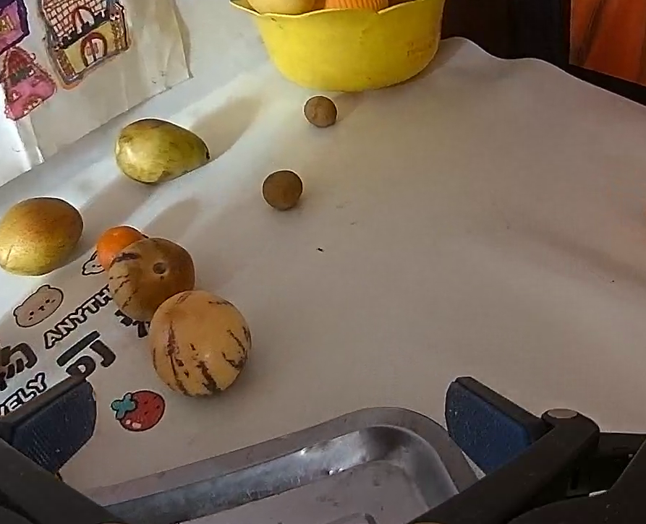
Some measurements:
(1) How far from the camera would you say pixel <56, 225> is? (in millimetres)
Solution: Estimated at 343 millimetres.
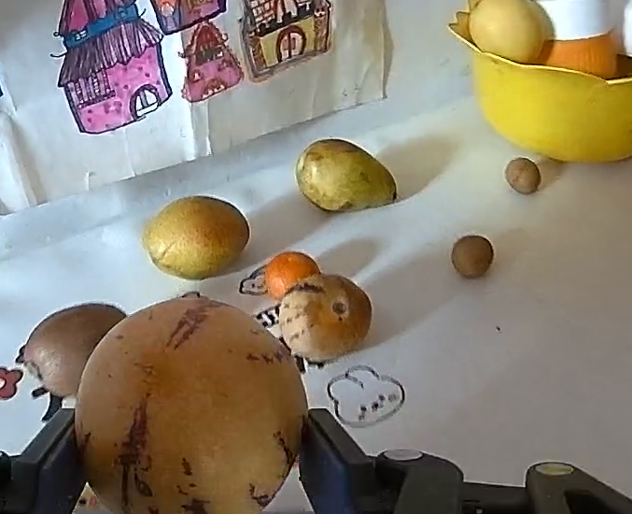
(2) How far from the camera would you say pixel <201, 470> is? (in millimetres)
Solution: Estimated at 113 millimetres.
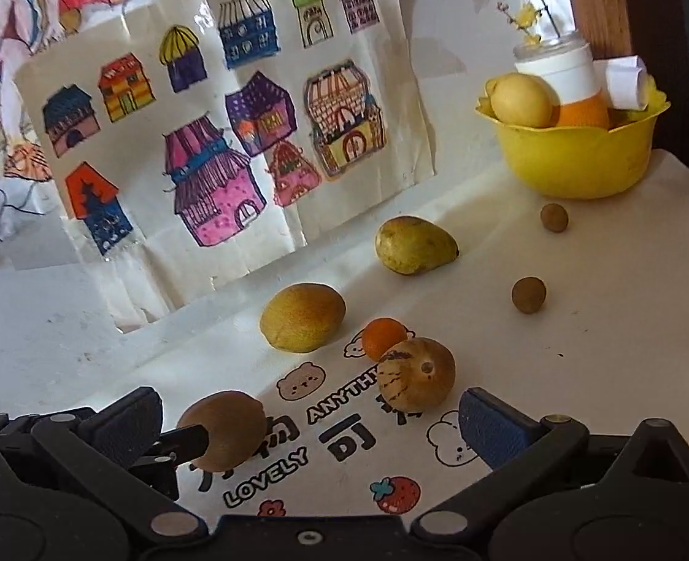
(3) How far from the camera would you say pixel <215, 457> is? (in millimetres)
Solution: Estimated at 277 millimetres.
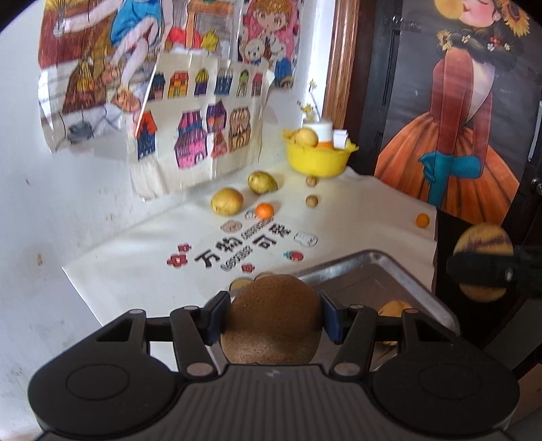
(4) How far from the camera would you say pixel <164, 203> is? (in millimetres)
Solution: Estimated at 453 millimetres.
